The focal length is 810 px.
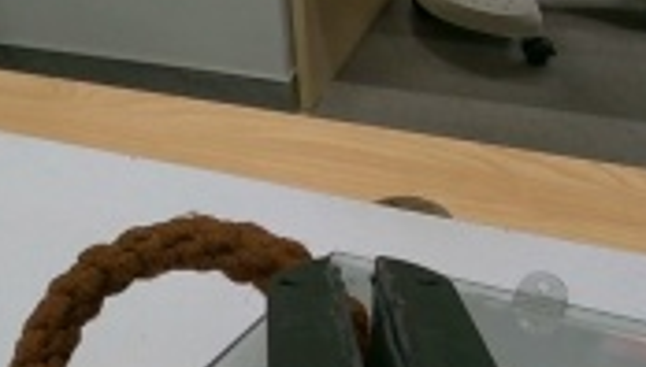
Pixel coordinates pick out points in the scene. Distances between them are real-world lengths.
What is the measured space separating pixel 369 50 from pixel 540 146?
0.513 m

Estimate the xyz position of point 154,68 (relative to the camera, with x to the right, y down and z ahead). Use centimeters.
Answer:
(-35.3, -23.6, 170.2)

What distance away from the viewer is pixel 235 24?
5.198ft

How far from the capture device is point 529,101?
1645 mm

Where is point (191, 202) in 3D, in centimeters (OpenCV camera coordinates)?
(-6.6, 1.0, 40.0)

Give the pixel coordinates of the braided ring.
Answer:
[79, 309]

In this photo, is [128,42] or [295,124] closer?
[295,124]

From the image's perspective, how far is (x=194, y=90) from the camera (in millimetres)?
1658

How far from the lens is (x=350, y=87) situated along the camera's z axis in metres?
1.743

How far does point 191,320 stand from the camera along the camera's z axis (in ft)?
1.082

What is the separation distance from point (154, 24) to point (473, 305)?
4.671ft

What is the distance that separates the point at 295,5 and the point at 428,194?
115.5cm

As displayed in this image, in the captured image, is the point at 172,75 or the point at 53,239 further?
the point at 172,75

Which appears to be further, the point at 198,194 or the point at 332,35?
the point at 332,35

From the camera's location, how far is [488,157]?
45.6 cm

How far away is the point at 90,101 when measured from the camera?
529 mm

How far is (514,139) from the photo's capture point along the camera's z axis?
60.71 inches

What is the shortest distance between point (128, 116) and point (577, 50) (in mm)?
1484
